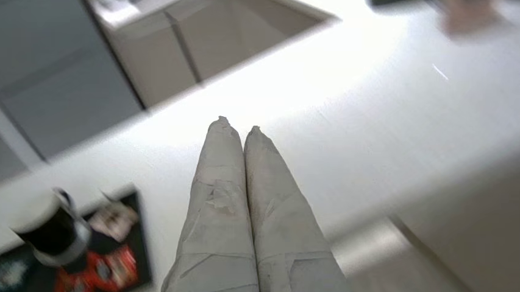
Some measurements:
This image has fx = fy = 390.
| grip width for the mug (inches) | 4.7 |
| distance camera to the mug (inches) | 24.7 |
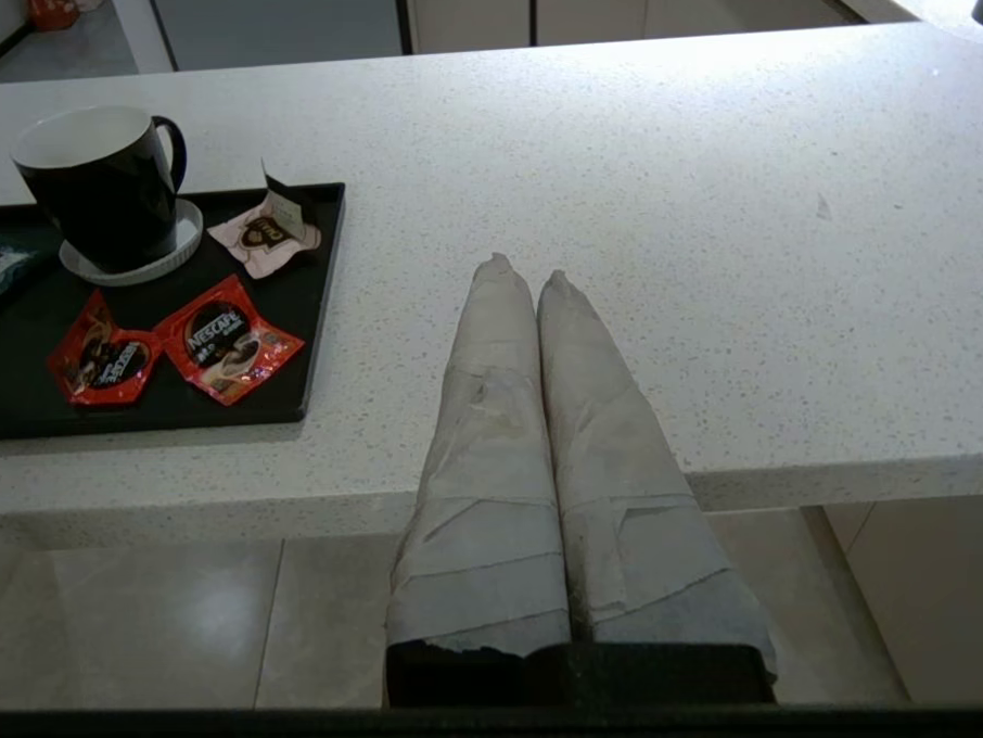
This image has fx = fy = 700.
| distance camera to the mug (inches) | 17.2 |
